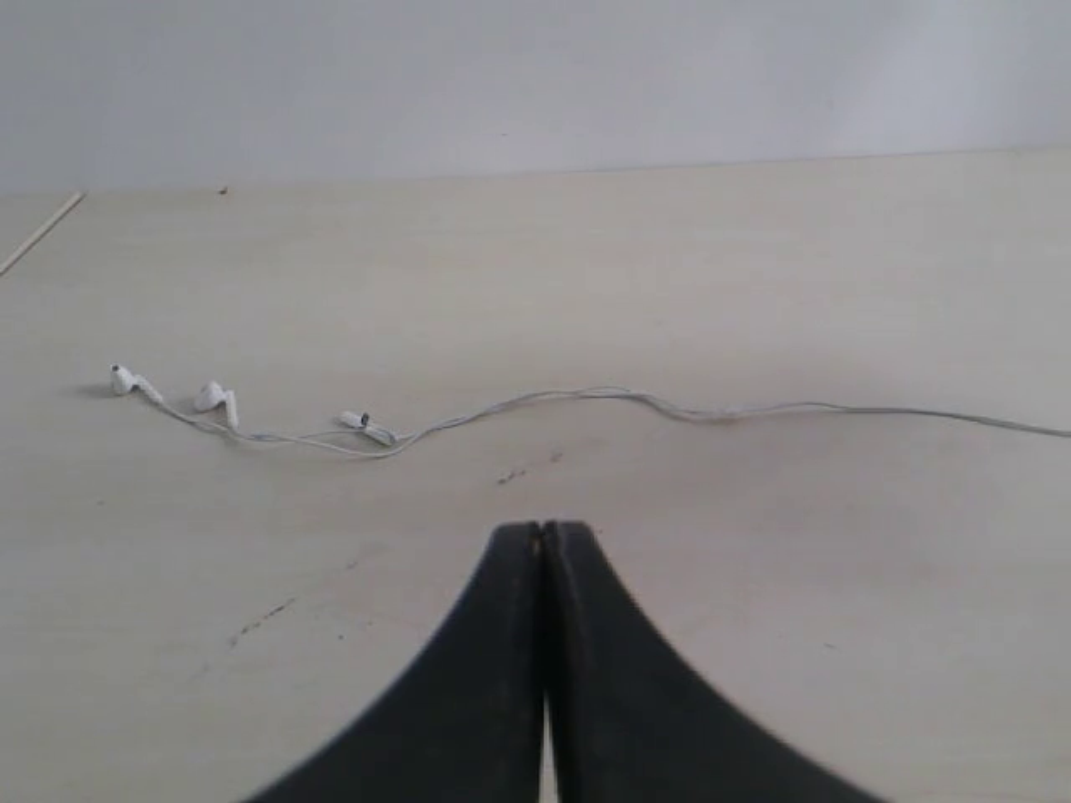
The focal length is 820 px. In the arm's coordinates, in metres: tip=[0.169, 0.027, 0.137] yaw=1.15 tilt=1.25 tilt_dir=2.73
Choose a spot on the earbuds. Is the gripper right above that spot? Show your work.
Earbuds: pixel (216, 395)
Going straight down, the gripper lands: below the picture
Error right in the picture ≈ -0.179 m
Error up in the picture ≈ 0.268 m
Picture right, in the arm's axes = (cos(yaw), sin(yaw)) = (cos(1.15), sin(1.15)) = (0.408, 0.913)
Picture up, in the arm's axes = (-sin(yaw), cos(yaw)) = (-0.913, 0.408)
Move = error right × picture right + error up × picture up = -0.179 × (0.408, 0.913) + 0.268 × (-0.913, 0.408) = (-0.318, -0.054) m
Goal = tip + move = (0.169, 0.027) + (-0.318, -0.054) = (-0.149, -0.027) m
Length of the move = √((-0.318)² + (-0.054)²) = 0.323 m
Lined up (within 0.02 m)? 0.323 ≥ 0.02, so no
